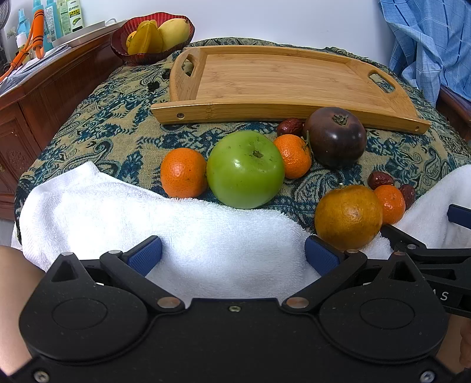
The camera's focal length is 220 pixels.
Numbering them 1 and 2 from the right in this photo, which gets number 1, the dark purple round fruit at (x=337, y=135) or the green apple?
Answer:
the dark purple round fruit
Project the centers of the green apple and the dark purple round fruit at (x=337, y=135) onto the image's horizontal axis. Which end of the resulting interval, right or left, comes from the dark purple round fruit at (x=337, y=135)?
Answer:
right
